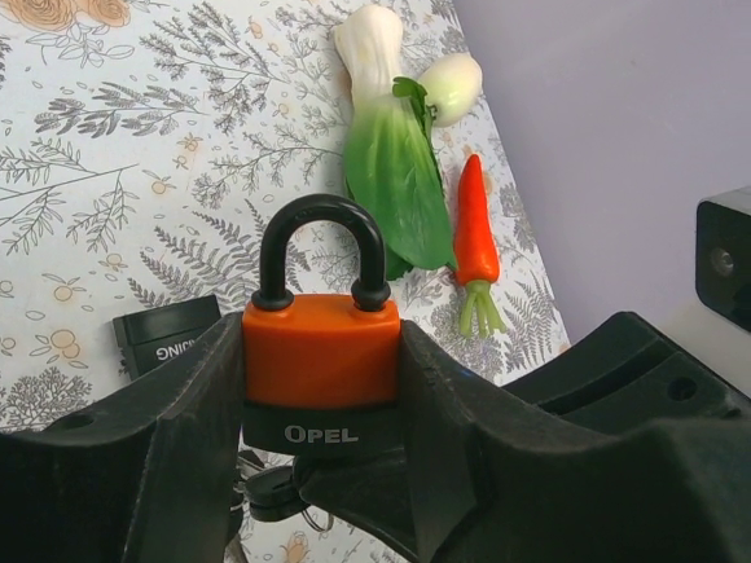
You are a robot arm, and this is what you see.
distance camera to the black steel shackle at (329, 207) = 13 cm.
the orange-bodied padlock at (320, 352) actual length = 7 cm.
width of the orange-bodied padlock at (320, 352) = 4 cm.
